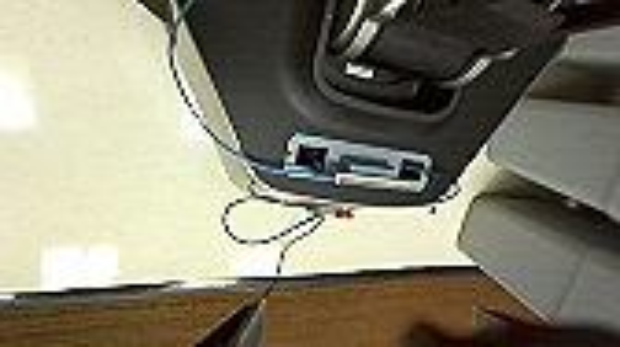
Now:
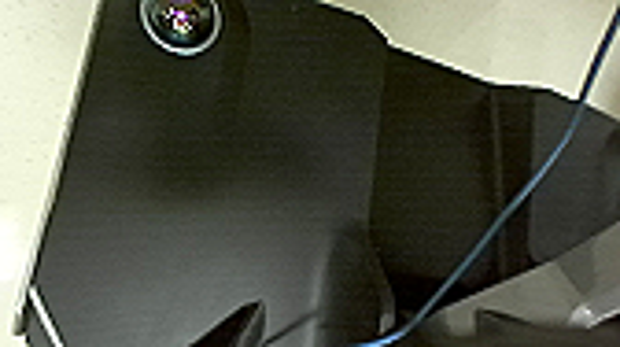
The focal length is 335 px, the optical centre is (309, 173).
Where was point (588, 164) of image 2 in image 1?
out of view
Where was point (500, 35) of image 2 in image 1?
out of view
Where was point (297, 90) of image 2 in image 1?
out of view
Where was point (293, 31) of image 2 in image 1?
out of view
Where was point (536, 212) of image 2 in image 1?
out of view
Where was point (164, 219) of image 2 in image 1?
out of view
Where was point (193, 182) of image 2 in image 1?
out of view
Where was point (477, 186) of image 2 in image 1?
out of view
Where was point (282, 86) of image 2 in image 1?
out of view
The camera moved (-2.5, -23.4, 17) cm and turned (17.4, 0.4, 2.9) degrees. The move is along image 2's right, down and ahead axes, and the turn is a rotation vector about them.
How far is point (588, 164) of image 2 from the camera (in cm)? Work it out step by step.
Same point in image 1: out of view, so can't triangulate
Estimated depth: about 39.7 cm
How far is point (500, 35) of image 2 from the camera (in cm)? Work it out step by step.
Same point in image 1: out of view, so can't triangulate
Estimated depth: about 72.3 cm
